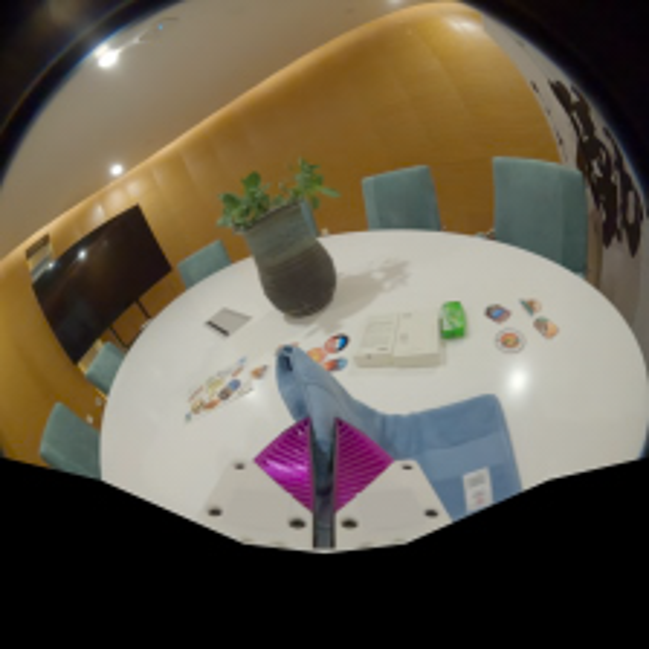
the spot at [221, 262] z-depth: 1.99m
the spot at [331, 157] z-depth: 2.48m
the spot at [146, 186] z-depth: 2.58m
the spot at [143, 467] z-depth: 0.42m
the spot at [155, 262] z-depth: 2.56m
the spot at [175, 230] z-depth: 3.06m
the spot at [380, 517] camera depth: 0.06m
